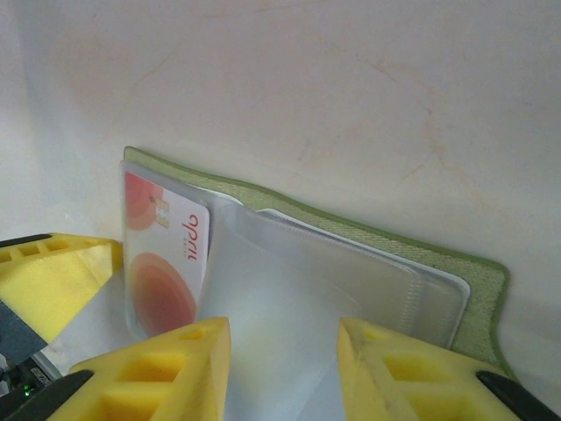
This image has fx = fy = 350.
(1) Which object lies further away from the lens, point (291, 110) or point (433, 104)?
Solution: point (291, 110)
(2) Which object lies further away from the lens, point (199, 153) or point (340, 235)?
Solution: point (199, 153)
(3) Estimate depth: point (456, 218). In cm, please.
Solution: 8.6 cm
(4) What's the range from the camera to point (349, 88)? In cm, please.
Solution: 9.6 cm
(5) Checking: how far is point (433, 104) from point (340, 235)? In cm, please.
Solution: 4.4 cm
